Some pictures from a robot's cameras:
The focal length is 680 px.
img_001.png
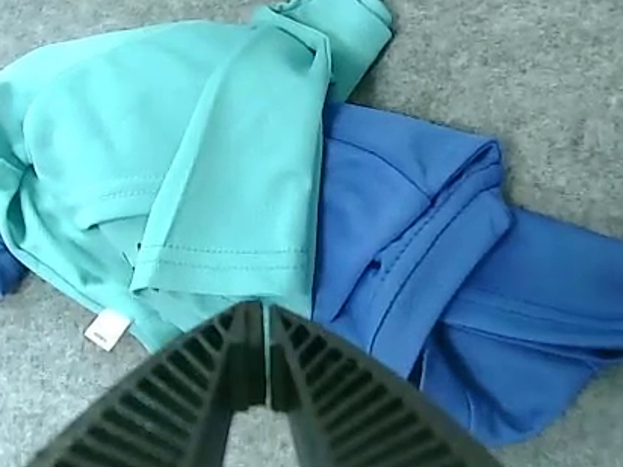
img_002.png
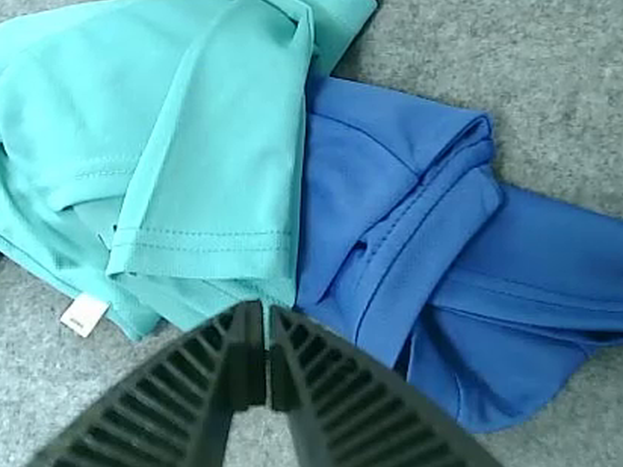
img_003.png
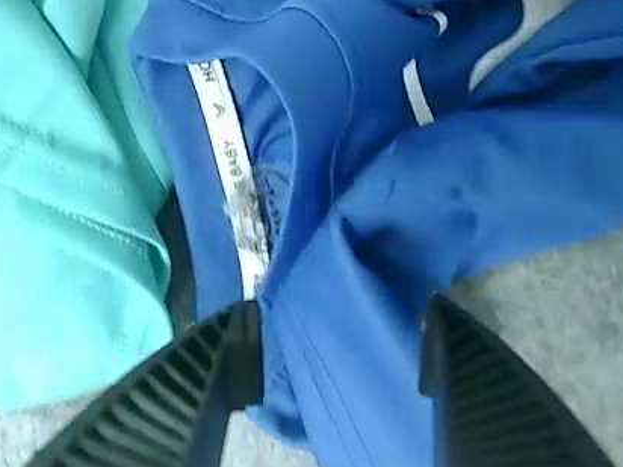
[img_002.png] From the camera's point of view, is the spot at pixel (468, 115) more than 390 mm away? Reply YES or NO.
NO
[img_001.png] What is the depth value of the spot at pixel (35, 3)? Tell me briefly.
Close to 419 mm.
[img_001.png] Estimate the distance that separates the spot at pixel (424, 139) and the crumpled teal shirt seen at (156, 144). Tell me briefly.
I get 112 mm.
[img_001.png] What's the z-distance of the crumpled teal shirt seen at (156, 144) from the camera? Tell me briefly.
About 287 mm from the camera.
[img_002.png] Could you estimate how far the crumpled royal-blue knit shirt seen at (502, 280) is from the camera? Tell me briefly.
Maybe 245 mm.
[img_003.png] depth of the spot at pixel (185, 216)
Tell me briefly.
I'd say 221 mm.
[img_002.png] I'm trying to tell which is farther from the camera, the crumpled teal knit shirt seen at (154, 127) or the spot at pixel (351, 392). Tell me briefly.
The crumpled teal knit shirt seen at (154, 127), it's more distant.
